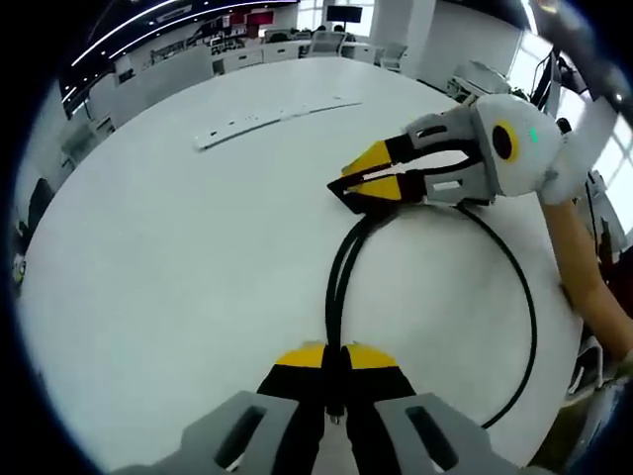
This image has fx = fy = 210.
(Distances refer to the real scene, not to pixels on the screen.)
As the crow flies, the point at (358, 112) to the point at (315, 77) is two hundred fifty-one millimetres.
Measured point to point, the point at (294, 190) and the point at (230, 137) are one hundred forty-seven millimetres apart.
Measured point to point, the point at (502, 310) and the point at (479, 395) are seventy-eight millimetres apart.
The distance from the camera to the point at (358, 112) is two hundred eighty-four millimetres.
